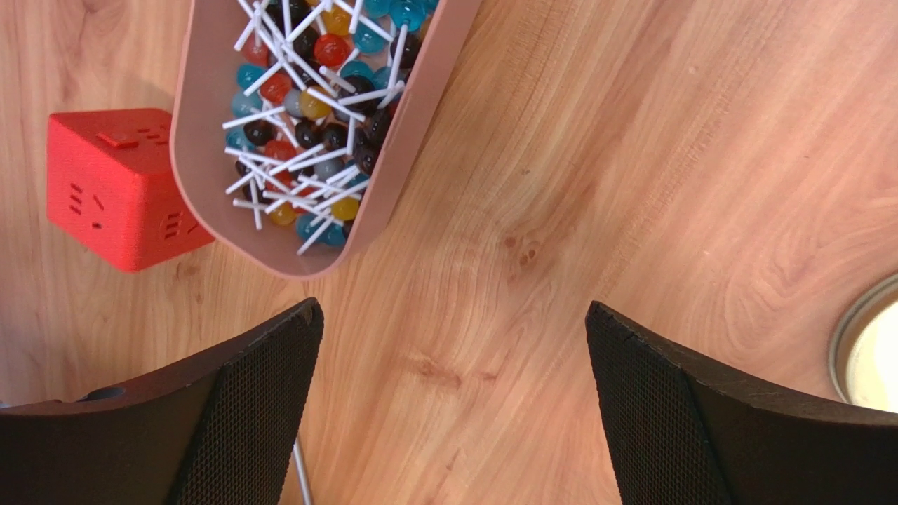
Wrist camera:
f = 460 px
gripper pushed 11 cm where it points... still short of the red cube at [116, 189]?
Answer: No.
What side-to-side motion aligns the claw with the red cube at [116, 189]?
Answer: Roughly 15.9 cm left.
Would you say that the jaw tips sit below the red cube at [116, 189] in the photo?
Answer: Yes.
